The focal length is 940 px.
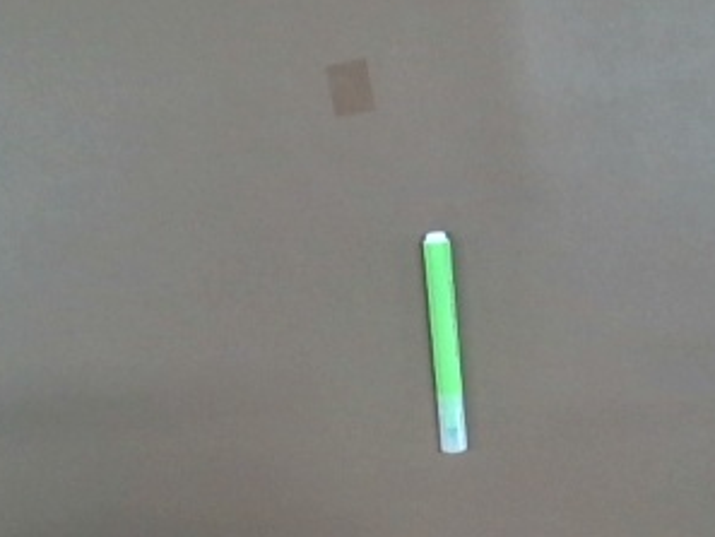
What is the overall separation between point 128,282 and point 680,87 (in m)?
0.346

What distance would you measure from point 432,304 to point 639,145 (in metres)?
0.153

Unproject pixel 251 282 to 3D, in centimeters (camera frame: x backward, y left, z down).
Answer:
(-56.6, 6.3, 1.0)

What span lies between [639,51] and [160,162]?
287 millimetres

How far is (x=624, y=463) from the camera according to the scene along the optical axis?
561mm

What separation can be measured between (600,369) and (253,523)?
0.234 metres

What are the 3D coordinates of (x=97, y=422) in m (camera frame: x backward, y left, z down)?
(-0.574, 0.160, 0.095)

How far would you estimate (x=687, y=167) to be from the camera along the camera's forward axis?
1.804 ft

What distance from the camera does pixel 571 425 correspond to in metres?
0.561

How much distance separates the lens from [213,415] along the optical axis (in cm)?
57.1

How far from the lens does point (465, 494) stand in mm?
566

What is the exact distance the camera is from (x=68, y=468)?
577 millimetres

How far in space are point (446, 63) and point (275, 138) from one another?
4.28 inches

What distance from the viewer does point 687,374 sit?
55.6 centimetres

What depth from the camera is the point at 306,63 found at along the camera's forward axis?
0.557m

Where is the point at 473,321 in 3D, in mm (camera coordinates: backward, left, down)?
(-561, -70, 33)

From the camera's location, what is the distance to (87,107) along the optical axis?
0.564 m

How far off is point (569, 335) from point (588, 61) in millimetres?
161
